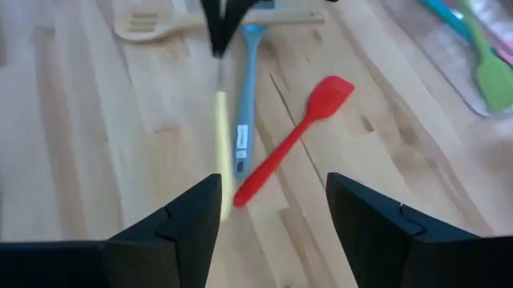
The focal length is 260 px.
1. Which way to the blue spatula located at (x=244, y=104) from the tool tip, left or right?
left
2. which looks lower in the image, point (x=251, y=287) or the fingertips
point (x=251, y=287)
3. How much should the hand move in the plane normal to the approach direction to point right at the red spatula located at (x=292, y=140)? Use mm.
right: 34 mm; down: 51 mm
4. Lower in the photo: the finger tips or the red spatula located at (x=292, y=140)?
the finger tips
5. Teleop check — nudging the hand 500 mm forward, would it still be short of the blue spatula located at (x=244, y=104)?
no
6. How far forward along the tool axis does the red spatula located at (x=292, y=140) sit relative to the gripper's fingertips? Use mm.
about 195 mm
